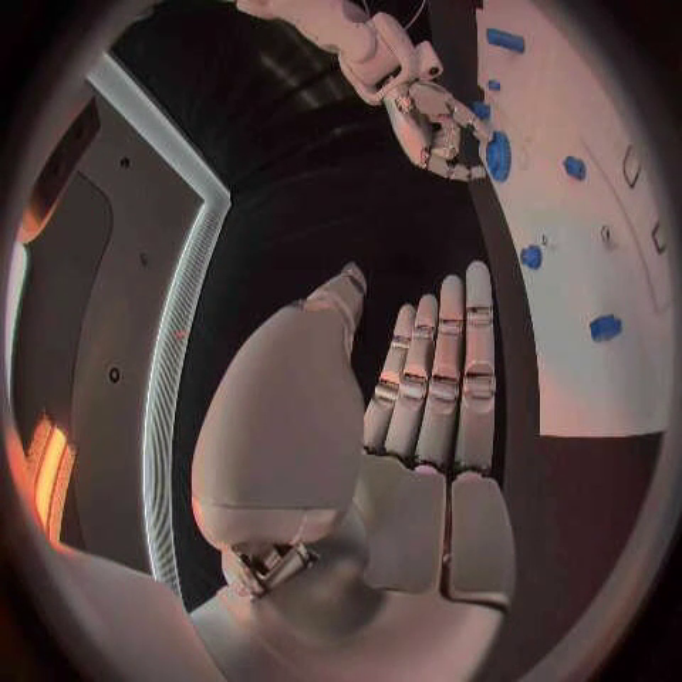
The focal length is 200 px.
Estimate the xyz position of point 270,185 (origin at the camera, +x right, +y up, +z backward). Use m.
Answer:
(-0.550, 0.929, -1.191)

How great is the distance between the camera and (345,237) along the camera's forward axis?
0.783 metres

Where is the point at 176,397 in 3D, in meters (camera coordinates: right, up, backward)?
(-1.017, -0.271, -0.884)

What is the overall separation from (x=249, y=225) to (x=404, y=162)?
1.014 metres

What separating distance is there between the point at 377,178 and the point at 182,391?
1.464 m

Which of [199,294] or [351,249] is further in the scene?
[199,294]

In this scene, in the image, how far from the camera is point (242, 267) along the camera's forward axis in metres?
1.002

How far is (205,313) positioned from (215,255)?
0.429 metres

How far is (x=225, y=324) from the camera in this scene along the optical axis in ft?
3.003

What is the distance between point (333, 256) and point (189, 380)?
99.7 cm

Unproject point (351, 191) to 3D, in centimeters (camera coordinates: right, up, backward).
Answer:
(3.5, 60.7, -85.9)

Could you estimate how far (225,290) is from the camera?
100.3 centimetres

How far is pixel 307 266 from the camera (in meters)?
0.818

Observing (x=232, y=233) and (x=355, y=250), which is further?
(x=232, y=233)

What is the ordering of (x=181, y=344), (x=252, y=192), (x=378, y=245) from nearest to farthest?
1. (x=378, y=245)
2. (x=181, y=344)
3. (x=252, y=192)

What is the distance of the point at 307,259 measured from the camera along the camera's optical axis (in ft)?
2.723

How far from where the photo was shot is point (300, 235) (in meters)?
0.896

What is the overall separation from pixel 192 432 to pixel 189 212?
52.16 inches

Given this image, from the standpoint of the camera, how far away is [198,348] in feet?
3.132

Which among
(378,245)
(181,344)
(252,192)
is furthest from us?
(252,192)

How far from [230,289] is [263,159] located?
3.158ft

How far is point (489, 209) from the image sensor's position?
0.261m

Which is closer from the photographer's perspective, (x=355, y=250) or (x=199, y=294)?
(x=355, y=250)
